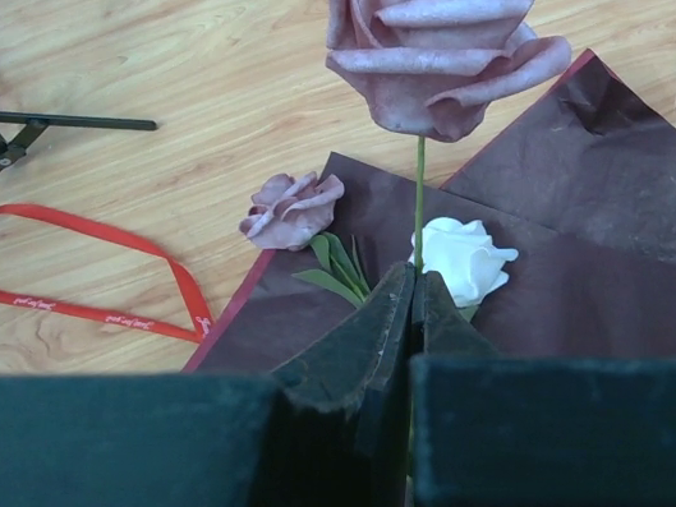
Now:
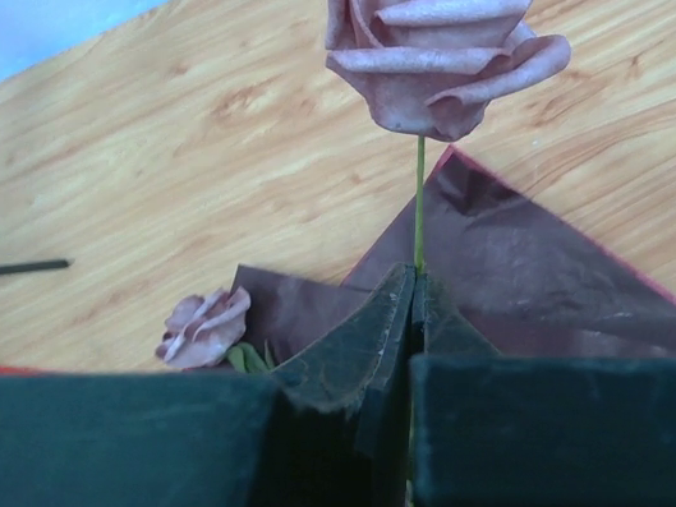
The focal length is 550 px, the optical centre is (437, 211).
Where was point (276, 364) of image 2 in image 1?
[360, 261]
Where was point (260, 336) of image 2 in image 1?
[346, 230]
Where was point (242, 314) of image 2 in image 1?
[332, 202]
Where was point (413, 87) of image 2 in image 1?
moved
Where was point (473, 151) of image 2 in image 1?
[608, 62]
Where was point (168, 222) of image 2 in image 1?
[260, 97]
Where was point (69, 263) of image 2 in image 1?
[157, 126]
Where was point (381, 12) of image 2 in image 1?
moved
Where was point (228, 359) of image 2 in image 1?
[311, 247]
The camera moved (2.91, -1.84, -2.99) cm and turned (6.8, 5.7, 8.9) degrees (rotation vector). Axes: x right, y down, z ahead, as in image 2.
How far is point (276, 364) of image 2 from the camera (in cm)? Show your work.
In image 1: (360, 261)
Lens distortion: small
With the camera's turn undone = (360, 261) rotated by (-6.8, -5.7, -8.9) degrees = (316, 345)
Parallax in x = 316 - 276 = 40 px
Pixels from centre = 316 - 437 = -121 px
Depth = (focal length * move right - pixels from centre * move ahead) / parallax = (550 * 2.91 - (-121) * (-2.99)) / 40 = (1600.5 - 361.79) / 40 = 1238.71 / 40 = 31.0 cm
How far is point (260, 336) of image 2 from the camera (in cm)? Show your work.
In image 1: (346, 230)
Lens distortion: small
With the camera's turn undone = (346, 230) rotated by (-6.8, -5.7, -8.9) degrees = (297, 316)
Parallax in x = 297 - 260 = 37 px
Pixels from centre = 297 - 437 = -140 px
Depth = (focal length * move right - pixels from centre * move ahead) / parallax = (550 * 2.91 - (-140) * (-2.99)) / 37 = (1600.5 - 418.6) / 37 = 1181.9 / 37 = 31.9 cm
